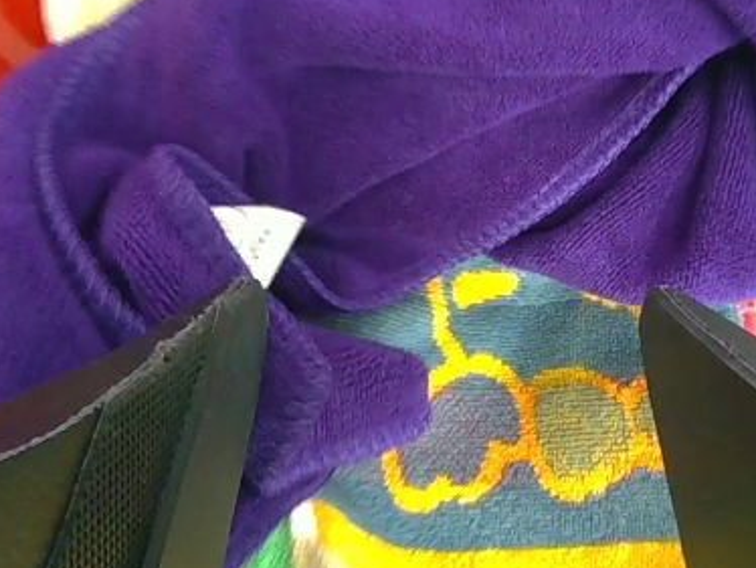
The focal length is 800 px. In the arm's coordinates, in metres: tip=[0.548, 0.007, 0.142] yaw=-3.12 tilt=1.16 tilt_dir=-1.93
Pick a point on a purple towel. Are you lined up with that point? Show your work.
Purple towel: pixel (560, 55)
Spot straight below the gripper: (294, 314)
Gap right in the image ≈ 0.041 m
Gap up in the image ≈ 0.061 m
Image right, in the arm's axes = (cos(yaw), sin(yaw)) = (cos(-3.12), sin(-3.12)) = (-1.000, -0.022)
Image up, in the arm's axes = (-sin(yaw), cos(yaw)) = (0.022, -1.000)
Move = gap right · image right + gap up · image up = 0.041 · (-1.000, -0.022) + 0.061 · (0.022, -1.000) = (-0.040, -0.062) m
Target = tip + move = (0.548, 0.007) + (-0.040, -0.062) = (0.508, -0.055) m
Distance to move = √((-0.040)² + (-0.062)²) = 0.074 m
Lined up (within 0.02 m)? 0.074 ≥ 0.02, so no
